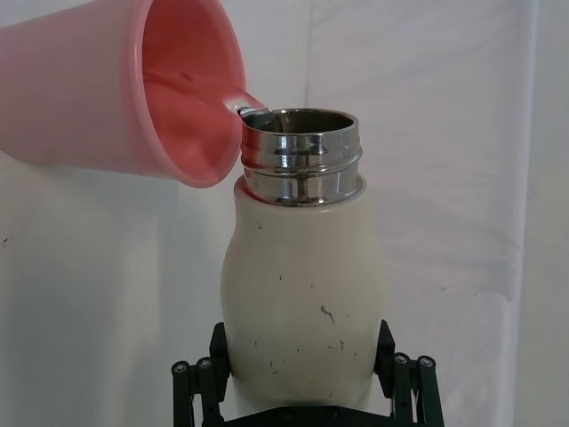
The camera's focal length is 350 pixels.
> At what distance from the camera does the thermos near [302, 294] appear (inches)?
4.8 inches
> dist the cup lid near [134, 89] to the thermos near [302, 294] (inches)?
3.2 inches
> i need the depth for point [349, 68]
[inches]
19.6 inches
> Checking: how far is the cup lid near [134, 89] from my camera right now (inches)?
3.6 inches
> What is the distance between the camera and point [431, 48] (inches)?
18.1 inches
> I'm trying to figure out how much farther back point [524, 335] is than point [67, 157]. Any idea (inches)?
13.0 inches
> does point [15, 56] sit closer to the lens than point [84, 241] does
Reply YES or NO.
YES
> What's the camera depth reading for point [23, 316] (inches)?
5.7 inches
